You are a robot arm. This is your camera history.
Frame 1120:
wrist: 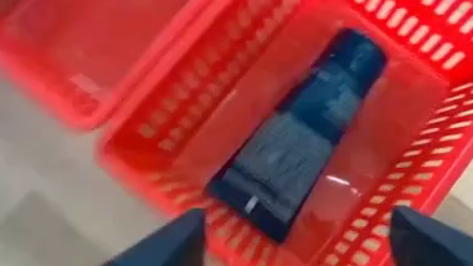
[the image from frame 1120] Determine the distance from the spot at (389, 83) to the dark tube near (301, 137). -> 6.1 cm
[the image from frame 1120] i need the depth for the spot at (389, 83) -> 20.8 cm
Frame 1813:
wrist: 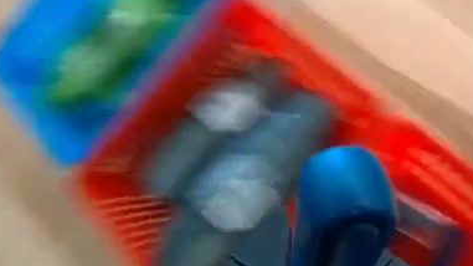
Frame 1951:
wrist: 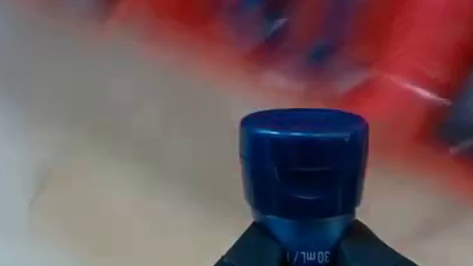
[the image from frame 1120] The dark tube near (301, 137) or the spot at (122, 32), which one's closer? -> the dark tube near (301, 137)
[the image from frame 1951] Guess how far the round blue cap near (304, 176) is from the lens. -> 7.9 cm
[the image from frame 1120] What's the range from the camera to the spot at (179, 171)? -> 20.0 cm
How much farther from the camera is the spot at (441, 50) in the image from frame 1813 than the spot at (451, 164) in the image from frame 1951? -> 3.7 cm
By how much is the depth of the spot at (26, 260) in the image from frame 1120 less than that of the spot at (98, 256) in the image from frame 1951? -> 4.4 cm
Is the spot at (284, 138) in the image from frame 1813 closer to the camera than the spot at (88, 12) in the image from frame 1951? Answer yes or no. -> yes
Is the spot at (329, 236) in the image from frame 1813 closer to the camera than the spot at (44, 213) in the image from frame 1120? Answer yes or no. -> yes
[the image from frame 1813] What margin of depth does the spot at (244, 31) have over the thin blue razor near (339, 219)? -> 21.6 cm
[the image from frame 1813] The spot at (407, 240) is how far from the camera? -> 21.8 cm
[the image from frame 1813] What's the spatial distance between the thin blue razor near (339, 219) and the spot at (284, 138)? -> 16.3 cm
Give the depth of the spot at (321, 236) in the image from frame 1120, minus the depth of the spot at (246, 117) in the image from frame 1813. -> -5.2 cm
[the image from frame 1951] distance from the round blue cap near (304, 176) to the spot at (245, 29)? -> 16.4 cm
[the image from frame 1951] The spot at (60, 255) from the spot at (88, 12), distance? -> 14.6 cm
